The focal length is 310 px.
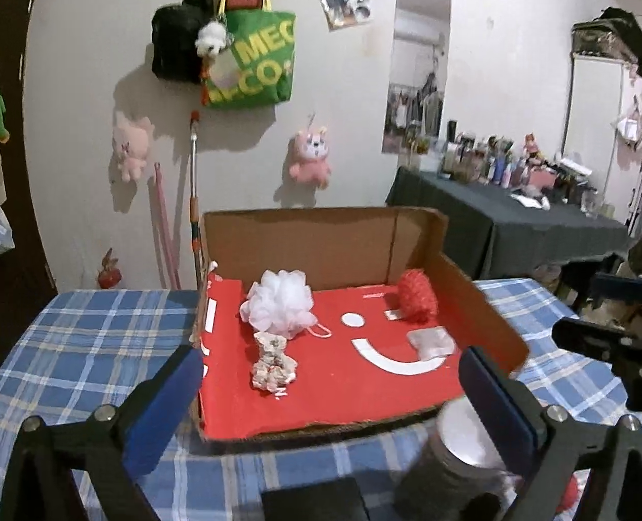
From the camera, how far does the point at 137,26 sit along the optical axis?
0.836 metres

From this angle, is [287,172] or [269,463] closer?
[269,463]

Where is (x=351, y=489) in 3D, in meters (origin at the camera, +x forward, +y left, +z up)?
(0.171, -0.020, -0.158)

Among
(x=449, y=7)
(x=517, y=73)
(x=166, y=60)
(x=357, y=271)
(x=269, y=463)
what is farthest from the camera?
(x=517, y=73)

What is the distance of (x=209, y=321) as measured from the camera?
0.363 metres

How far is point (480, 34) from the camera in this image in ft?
3.640

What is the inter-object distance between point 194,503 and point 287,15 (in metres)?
1.272

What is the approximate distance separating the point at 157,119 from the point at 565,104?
7.571ft

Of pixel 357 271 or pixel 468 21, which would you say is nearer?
pixel 357 271

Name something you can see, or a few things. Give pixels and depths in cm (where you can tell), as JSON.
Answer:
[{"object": "white bath pouf", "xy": [281, 309], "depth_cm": 36.7}, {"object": "silver tin", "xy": [451, 459], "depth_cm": 14.1}, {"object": "red mesh sponge", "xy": [415, 297]}, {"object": "cardboard box", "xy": [323, 236], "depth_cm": 45.3}, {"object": "blue checked cloth", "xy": [75, 363], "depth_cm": 30.1}, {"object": "cream scrunchie", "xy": [274, 363], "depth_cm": 34.2}]

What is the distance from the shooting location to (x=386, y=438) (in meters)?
0.265

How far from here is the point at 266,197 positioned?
1.339 meters

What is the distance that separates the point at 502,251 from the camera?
0.851m

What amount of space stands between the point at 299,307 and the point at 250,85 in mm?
891

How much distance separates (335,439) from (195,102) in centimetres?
125.7

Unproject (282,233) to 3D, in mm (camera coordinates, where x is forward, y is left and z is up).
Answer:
(436, 54, 37)

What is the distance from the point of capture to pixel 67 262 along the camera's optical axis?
123.7cm

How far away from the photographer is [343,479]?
178 millimetres
